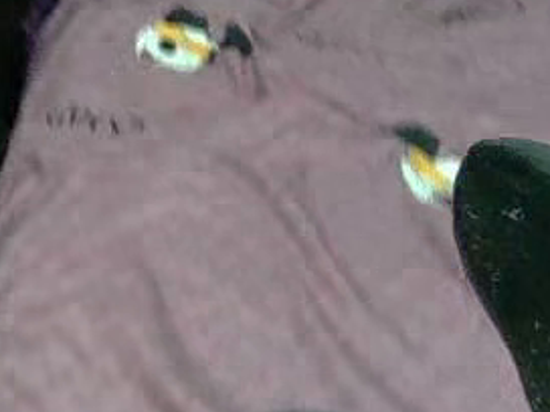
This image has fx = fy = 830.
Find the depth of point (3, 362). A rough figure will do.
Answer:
20 inches
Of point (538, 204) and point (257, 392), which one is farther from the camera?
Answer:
point (257, 392)
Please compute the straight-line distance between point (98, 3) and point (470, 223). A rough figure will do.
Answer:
35 inches
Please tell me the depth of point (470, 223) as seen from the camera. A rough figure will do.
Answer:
4 inches
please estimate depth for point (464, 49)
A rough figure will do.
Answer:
35 inches
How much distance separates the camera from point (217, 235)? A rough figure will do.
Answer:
24 inches
